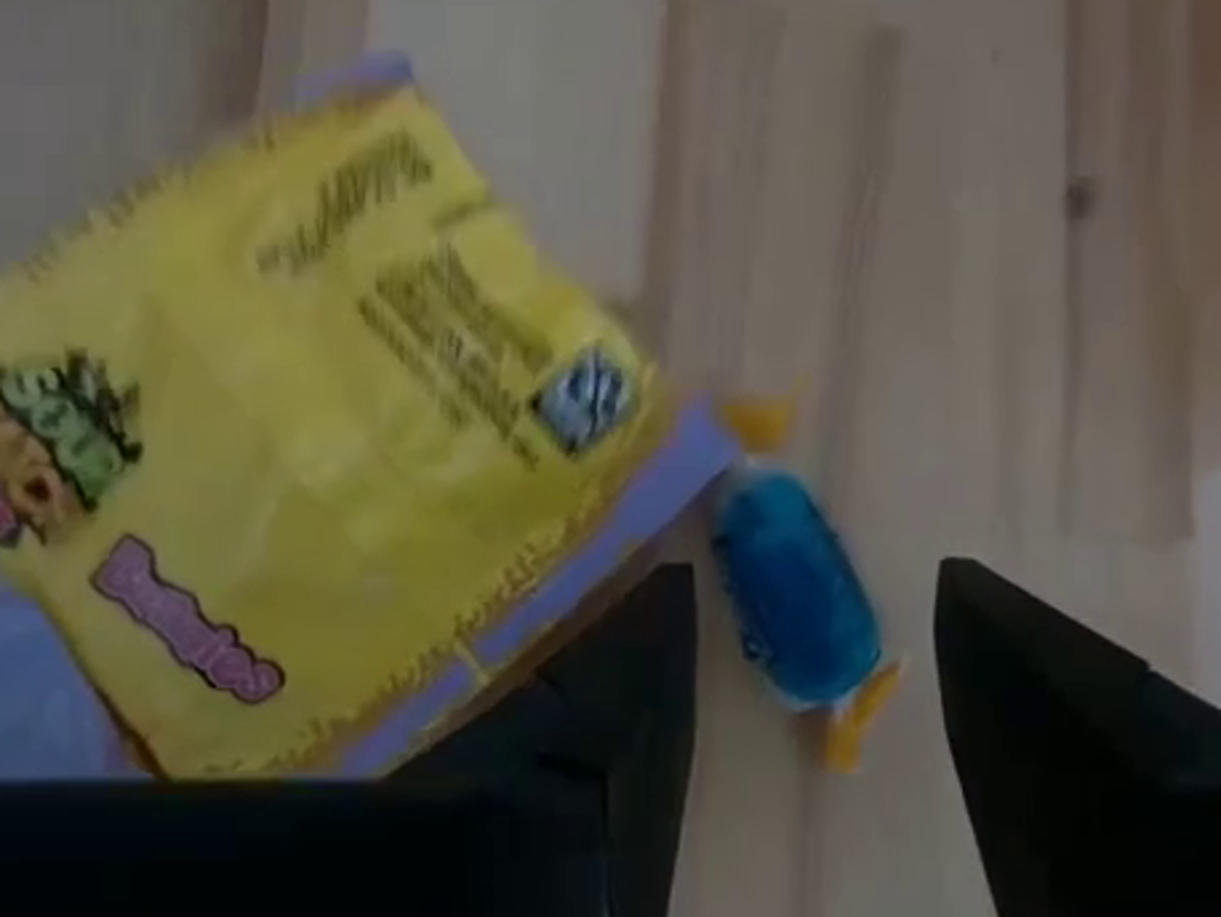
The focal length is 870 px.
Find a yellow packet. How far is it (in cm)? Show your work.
Pixel: (294, 433)
Edges: (93, 212), (503, 664)
Apparent size = sqrt((503 - 93)**2 + (664 - 212)**2) = 610 px
Physical size ~ 7.7 cm
Distance from the camera = focal length * physical size / apparent size = 870 * 7.7 / 610 = 11.0 cm
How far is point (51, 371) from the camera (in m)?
0.10
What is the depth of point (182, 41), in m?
0.12
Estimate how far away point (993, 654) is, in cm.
8.3
